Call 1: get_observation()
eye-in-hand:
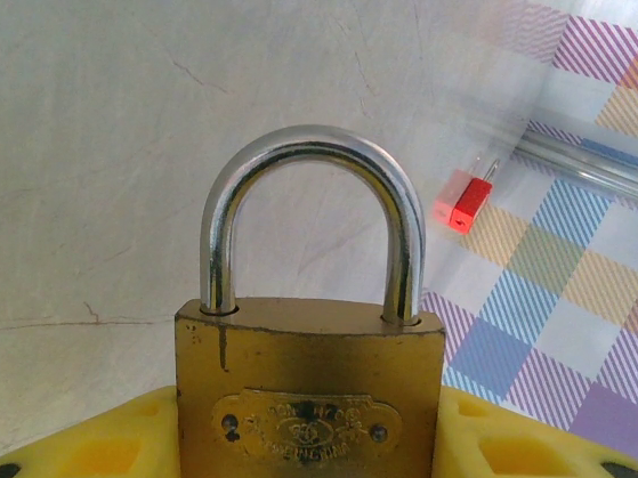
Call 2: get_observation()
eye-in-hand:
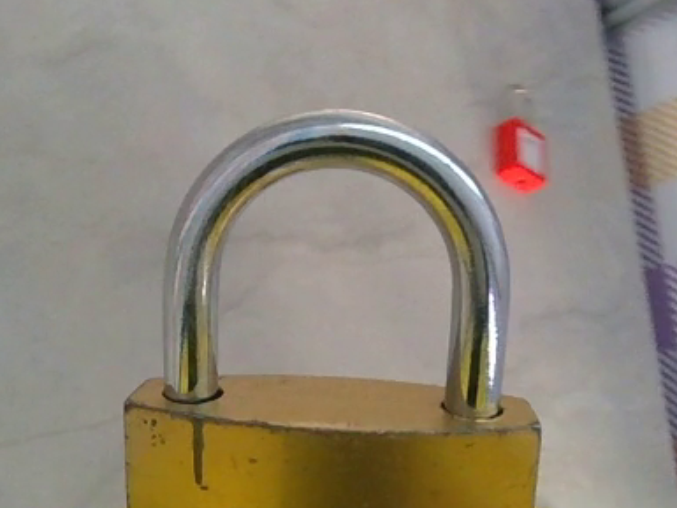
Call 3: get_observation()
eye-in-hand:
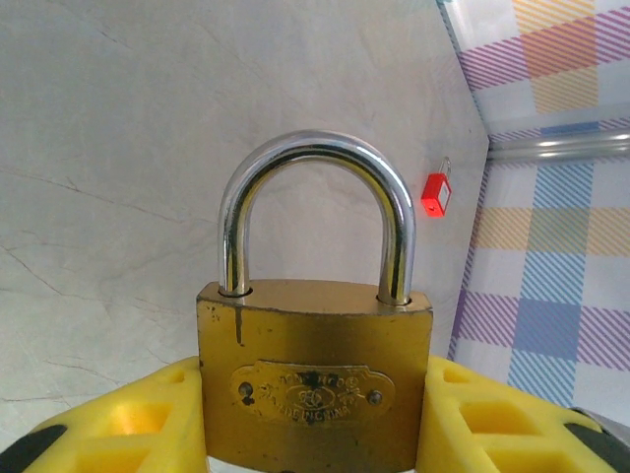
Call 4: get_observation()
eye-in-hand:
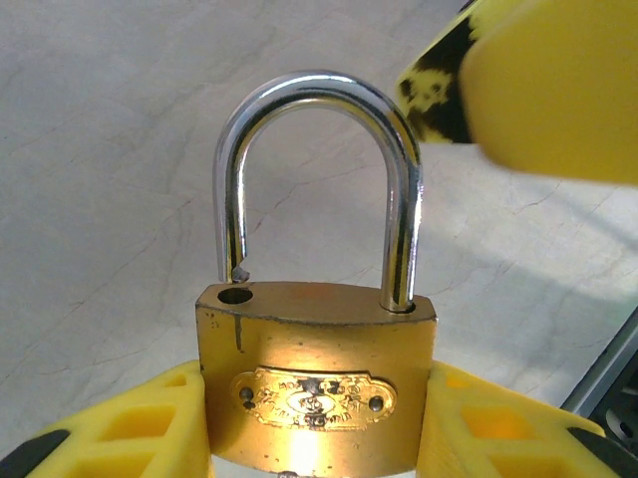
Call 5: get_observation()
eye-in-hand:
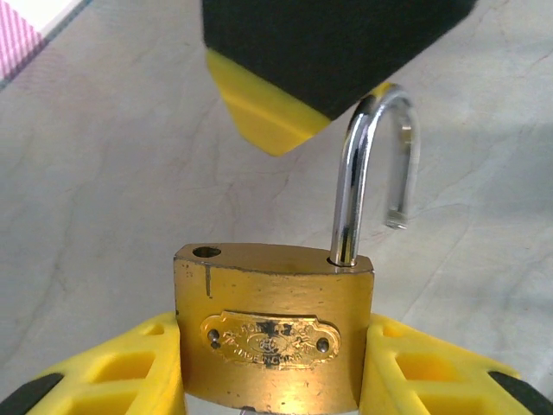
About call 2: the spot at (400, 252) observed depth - 43.9 cm
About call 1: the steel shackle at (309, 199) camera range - 15.2 cm
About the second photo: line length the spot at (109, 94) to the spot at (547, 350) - 35.7 cm
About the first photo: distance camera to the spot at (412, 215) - 8.1 cm
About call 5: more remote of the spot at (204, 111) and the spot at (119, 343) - The spot at (204, 111)
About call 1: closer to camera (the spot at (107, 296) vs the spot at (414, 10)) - The spot at (107, 296)
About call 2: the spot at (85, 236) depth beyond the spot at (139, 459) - 23.1 cm
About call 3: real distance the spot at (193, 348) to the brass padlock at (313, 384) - 18.8 cm
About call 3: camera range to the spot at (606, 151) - 66.6 cm
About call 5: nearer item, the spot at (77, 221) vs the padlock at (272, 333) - The padlock at (272, 333)
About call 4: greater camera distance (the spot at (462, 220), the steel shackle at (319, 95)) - The spot at (462, 220)
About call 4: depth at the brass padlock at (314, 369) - 7.6 cm
